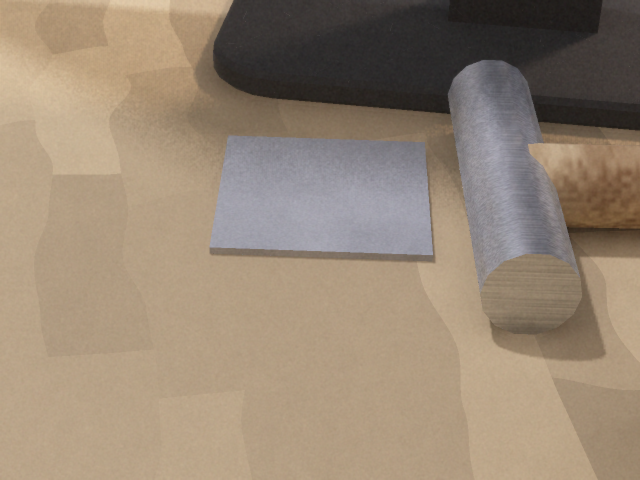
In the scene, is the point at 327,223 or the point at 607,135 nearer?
the point at 327,223

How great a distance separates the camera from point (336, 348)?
355 millimetres

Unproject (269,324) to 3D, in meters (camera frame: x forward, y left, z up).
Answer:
(0.363, 0.014, -0.023)

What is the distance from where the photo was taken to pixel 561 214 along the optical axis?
0.374 meters

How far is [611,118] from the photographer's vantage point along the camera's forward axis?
0.452 m

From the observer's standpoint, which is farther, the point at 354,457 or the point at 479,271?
the point at 479,271

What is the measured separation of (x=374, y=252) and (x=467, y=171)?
1.47 inches

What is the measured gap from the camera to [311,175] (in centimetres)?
42.2

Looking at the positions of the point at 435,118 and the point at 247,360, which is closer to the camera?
the point at 247,360

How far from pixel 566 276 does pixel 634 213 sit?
51 mm

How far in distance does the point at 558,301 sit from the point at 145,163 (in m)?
0.146

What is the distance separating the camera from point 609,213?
0.391m

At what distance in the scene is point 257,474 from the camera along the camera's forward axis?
31.6cm

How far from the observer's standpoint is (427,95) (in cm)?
45.7

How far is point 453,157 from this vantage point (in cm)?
43.8

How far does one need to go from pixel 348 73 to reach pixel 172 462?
0.187 meters

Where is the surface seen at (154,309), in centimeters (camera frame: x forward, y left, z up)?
(36.7, 4.5, -1.9)
